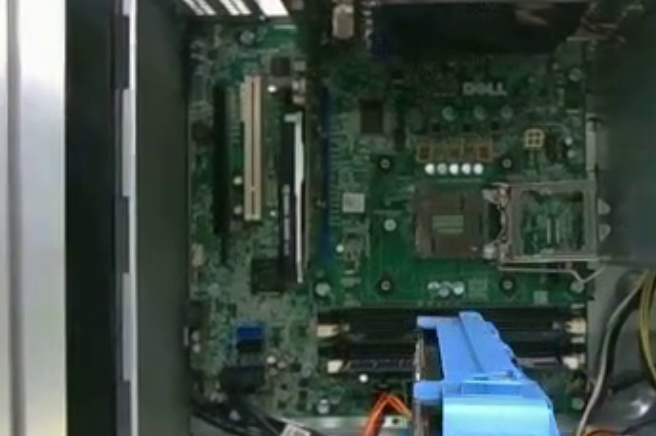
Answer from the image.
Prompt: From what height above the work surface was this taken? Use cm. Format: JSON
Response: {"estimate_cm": 49}

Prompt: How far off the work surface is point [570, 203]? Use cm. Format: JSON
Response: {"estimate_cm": 2}

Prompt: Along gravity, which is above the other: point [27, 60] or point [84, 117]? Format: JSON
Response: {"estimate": "point [84, 117]"}

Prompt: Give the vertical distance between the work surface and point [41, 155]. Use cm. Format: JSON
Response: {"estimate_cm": 0}

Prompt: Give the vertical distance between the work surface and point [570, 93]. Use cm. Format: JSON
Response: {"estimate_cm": 2}

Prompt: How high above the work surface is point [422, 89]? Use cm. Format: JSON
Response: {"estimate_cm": 2}

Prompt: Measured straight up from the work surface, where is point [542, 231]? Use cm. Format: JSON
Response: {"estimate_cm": 2}

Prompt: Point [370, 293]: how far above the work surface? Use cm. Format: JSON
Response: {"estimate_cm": 2}

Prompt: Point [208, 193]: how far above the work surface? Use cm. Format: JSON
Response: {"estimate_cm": 2}

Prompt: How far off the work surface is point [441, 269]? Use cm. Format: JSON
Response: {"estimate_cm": 2}

